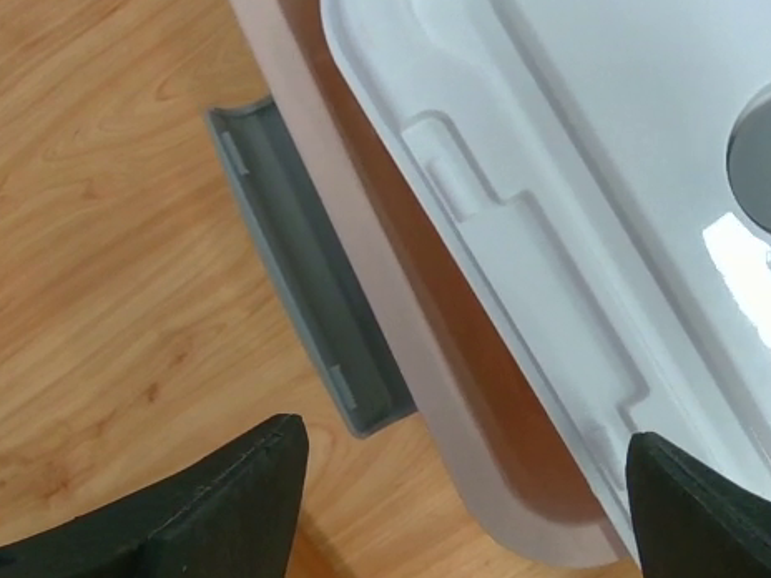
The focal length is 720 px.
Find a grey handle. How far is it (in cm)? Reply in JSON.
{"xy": [304, 263], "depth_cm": 20.2}
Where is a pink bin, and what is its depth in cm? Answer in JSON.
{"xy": [504, 477], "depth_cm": 18.3}
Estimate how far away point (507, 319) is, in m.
0.17
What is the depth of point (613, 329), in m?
0.17
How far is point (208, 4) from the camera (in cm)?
33.2
